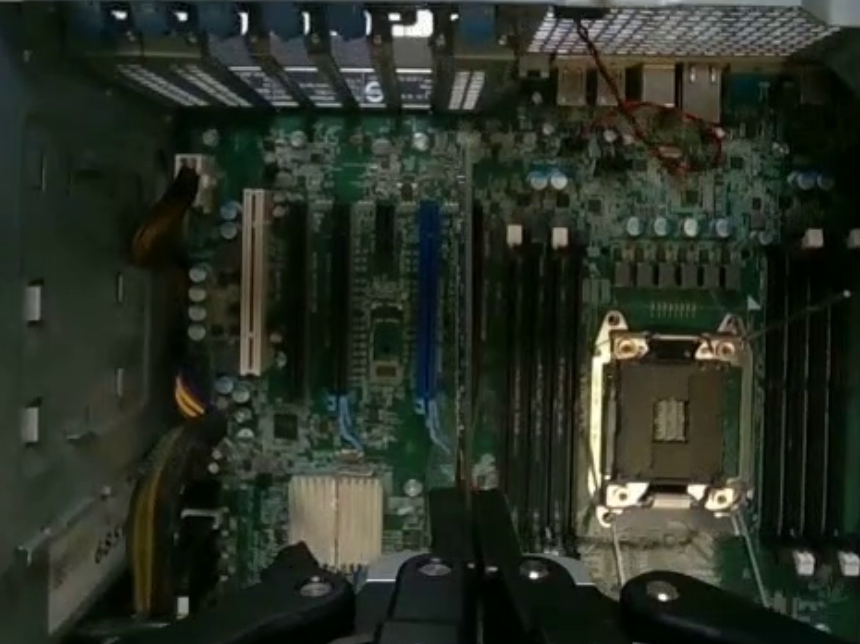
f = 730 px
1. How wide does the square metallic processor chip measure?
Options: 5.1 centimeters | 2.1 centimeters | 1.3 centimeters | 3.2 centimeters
5.1 centimeters
